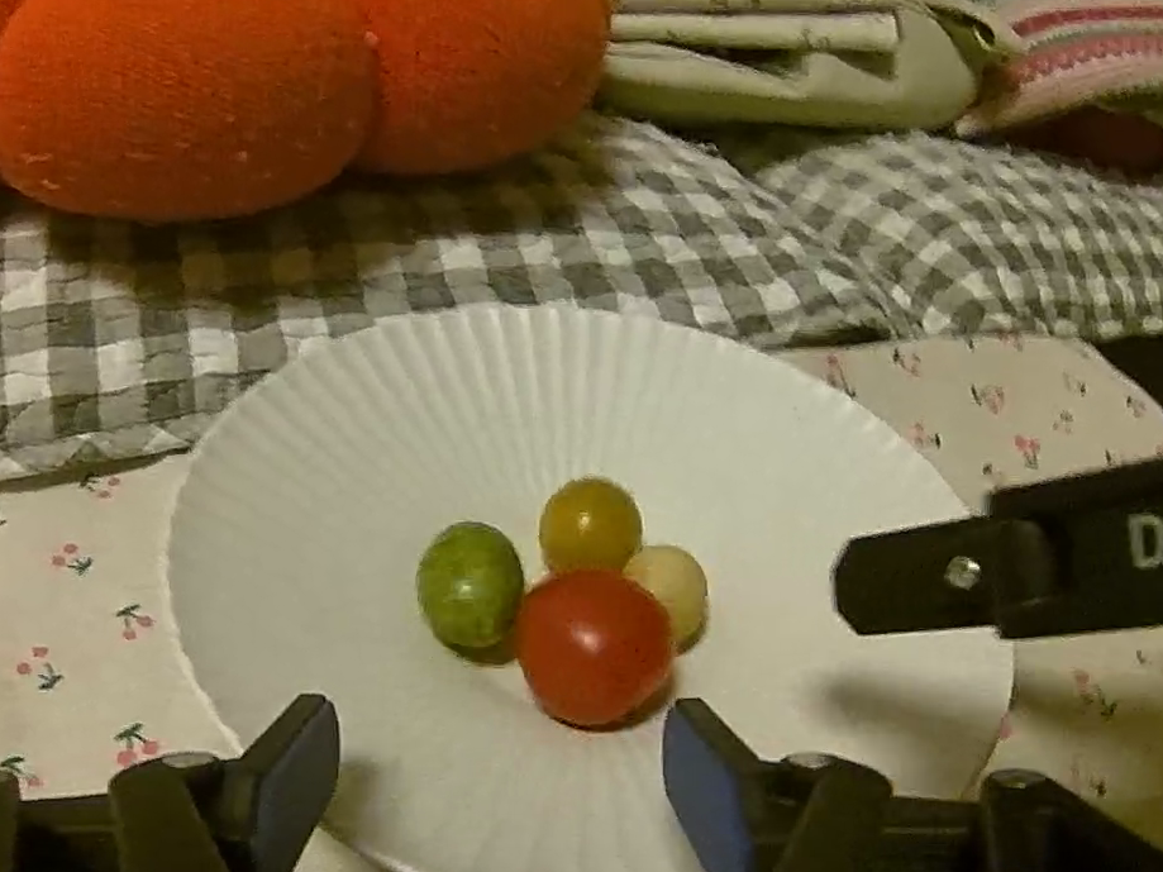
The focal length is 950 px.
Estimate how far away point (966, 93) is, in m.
0.499
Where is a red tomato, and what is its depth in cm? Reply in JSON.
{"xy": [591, 647], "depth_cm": 20.9}
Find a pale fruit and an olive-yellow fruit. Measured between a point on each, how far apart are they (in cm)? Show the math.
Pale fruit: pixel (670, 587), depth ≈ 23.7 cm
Olive-yellow fruit: pixel (591, 522), depth ≈ 24.9 cm
Gap across the image ≈ 2.5 cm
Depth gap = 24.9 − 23.7 = 1.2 cm
Distance = √(gap across the image² + depth gap²) = √(2.5² + 1.2²) = 2.8 cm
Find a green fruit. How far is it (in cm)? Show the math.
Position in the image: (470, 584)
Opposite edges: (452, 650), (485, 524)
Size in the image = √((485 − 452)² + (650 − 524)²) = 130 px
Actual size ≈ 3.2 cm
Distance = focal length × actual size ÷ size in the image = 950 × 3.2 ÷ 130 = 23.4 cm
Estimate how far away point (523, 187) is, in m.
0.366
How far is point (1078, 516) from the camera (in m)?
0.099
